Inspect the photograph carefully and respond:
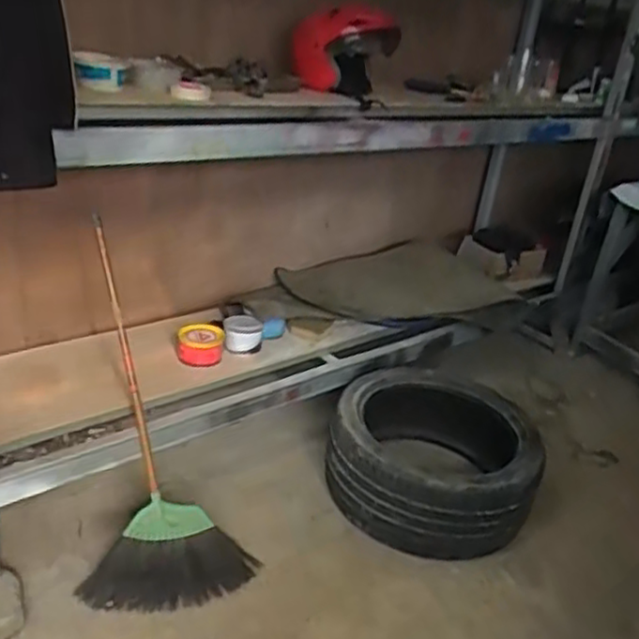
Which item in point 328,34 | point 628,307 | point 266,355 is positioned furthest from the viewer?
point 628,307

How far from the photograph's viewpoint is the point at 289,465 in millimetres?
2138

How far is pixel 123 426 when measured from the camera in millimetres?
1790

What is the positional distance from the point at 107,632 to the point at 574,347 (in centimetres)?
189.8

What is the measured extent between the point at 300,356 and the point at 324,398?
18.0cm

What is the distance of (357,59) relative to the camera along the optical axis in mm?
1631

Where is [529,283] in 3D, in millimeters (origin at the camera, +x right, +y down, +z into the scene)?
(766, -130, 2542)

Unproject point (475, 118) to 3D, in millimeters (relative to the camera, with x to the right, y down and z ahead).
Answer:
(413, -532, 1848)

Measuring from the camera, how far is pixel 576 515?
6.871 ft

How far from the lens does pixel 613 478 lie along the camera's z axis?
227.6 centimetres

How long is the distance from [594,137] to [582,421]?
93.7cm

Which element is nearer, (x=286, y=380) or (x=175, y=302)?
(x=286, y=380)

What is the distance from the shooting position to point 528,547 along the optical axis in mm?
1968

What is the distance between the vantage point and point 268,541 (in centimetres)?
186.5

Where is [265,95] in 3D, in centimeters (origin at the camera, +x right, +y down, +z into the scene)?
(-12.2, -50.1, 156.1)

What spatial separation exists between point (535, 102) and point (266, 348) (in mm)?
1112

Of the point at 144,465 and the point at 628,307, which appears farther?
the point at 628,307

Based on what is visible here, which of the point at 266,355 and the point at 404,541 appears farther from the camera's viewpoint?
the point at 266,355

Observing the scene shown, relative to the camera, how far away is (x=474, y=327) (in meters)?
2.332

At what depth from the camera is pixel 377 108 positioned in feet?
5.433

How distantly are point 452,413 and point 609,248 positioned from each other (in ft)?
3.099

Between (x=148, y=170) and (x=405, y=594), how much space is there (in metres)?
1.199

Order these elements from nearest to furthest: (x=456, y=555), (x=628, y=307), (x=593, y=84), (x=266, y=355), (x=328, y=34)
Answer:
(x=328, y=34)
(x=456, y=555)
(x=266, y=355)
(x=593, y=84)
(x=628, y=307)
